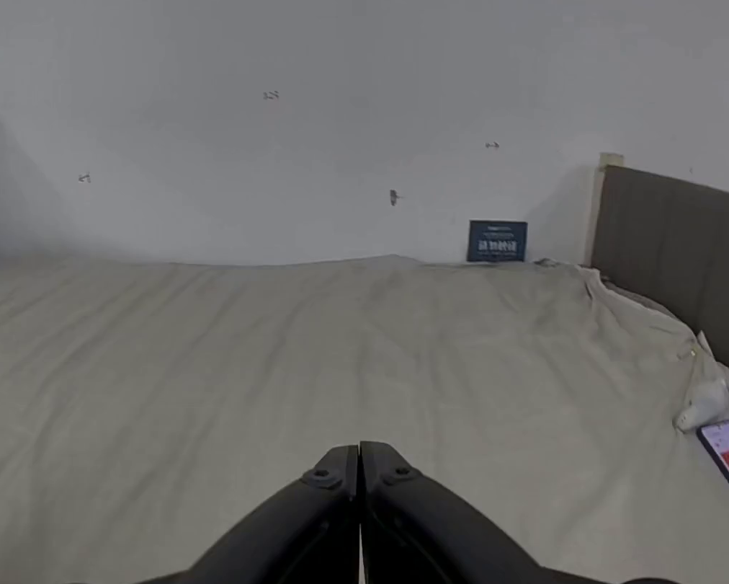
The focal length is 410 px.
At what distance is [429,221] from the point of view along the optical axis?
1.121 m

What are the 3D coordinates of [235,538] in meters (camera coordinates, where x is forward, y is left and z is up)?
(0.065, 0.024, -0.046)

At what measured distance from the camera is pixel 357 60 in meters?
0.963

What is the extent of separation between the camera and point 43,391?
49.1cm

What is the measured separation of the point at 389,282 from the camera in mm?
952

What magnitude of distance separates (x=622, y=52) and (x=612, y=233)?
569 mm

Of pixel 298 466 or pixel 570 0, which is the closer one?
pixel 298 466

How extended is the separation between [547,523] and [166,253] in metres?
1.188

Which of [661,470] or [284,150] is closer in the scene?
[661,470]

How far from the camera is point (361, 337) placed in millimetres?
703

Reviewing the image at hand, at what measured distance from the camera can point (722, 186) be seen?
1.040 metres

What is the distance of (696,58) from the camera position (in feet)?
2.903

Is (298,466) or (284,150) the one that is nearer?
(298,466)

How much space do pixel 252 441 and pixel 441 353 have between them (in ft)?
1.085

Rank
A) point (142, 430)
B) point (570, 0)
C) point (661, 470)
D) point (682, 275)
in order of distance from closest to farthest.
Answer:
point (661, 470) → point (142, 430) → point (682, 275) → point (570, 0)

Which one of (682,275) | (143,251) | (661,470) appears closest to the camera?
(661,470)

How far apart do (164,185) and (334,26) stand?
26.00 inches

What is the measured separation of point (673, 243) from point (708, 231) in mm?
106

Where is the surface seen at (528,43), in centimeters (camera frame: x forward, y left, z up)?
(92.6, -45.0, 67.4)

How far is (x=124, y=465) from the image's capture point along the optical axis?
400 mm

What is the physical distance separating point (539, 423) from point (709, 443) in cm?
24.7

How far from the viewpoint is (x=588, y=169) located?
3.451 feet

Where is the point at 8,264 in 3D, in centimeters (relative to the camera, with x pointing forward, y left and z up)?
(103.2, 119.4, 7.5)
